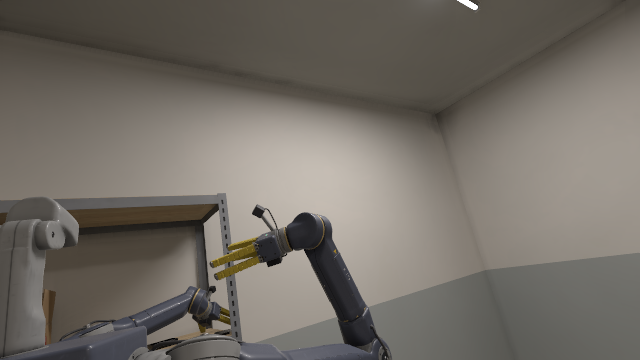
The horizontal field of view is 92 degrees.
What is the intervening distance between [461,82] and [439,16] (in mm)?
1052

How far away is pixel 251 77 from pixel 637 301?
3.124 m

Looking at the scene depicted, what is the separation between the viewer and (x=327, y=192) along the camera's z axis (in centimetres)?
228.1

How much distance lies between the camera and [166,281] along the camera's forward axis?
1.542 meters

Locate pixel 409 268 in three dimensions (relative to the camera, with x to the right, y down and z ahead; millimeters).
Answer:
(711, 703, 2474)

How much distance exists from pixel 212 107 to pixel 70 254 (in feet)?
3.586

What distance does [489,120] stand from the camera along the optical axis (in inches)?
117.72

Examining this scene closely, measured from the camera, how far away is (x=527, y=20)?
87.25 inches

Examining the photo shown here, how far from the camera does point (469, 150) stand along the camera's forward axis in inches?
124.17

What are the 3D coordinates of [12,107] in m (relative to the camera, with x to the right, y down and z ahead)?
(-1.423, -0.336, 1.441)

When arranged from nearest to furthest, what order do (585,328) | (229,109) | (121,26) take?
(121,26) < (229,109) < (585,328)

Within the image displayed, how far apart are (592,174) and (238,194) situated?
260.6 centimetres

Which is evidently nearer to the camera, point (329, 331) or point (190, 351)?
point (190, 351)

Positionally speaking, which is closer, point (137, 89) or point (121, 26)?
point (121, 26)

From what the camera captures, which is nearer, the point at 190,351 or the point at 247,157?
the point at 190,351

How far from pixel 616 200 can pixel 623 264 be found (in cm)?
45.5

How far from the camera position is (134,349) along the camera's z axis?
1.484 ft

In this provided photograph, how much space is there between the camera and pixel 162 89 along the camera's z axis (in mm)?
1862

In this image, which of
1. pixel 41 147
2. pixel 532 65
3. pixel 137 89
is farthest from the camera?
pixel 532 65

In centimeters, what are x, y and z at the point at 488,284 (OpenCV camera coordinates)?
(160.6, 99.6, 296.8)

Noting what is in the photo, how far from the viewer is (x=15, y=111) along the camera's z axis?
1442mm

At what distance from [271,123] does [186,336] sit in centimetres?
139.5

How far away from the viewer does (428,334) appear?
2351 mm
